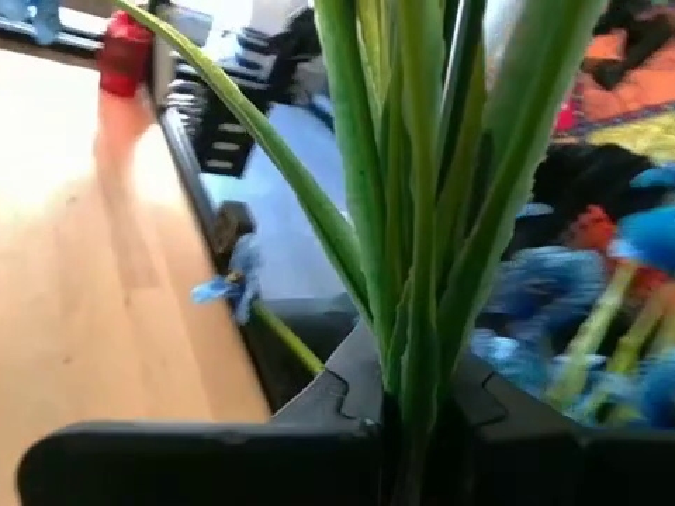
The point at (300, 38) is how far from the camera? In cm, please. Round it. 82 centimetres.
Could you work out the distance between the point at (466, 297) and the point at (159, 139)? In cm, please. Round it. 63 centimetres.
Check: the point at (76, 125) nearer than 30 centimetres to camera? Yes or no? No.
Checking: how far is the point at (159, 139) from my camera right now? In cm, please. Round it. 62 centimetres.
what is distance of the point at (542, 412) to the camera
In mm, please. 62 millimetres.
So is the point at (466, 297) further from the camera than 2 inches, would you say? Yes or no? Yes.
